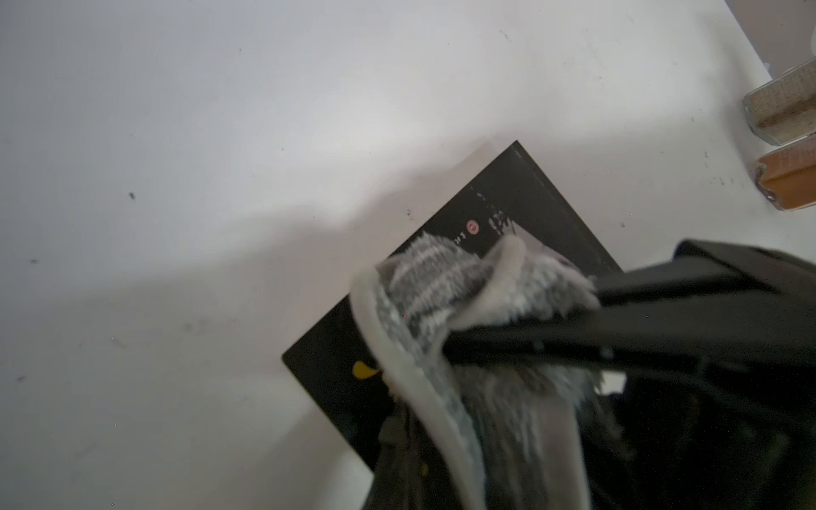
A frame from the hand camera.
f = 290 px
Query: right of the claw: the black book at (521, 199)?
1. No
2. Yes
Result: 2
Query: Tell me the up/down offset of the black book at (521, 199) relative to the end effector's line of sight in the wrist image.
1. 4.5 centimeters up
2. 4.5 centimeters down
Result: 1
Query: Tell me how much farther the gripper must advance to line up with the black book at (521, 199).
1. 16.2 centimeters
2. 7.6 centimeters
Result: 2
